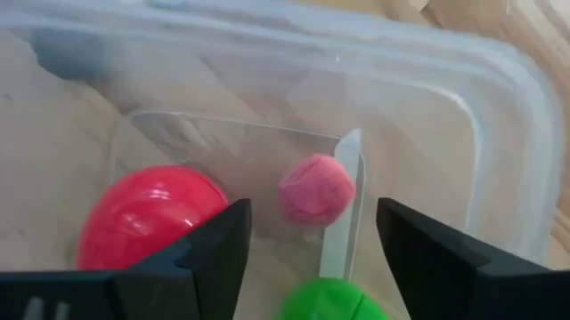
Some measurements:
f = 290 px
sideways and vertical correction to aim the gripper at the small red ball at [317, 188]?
right: 0.2 centimetres and up: 0.4 centimetres
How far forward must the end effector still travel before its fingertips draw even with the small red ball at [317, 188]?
1.0 centimetres
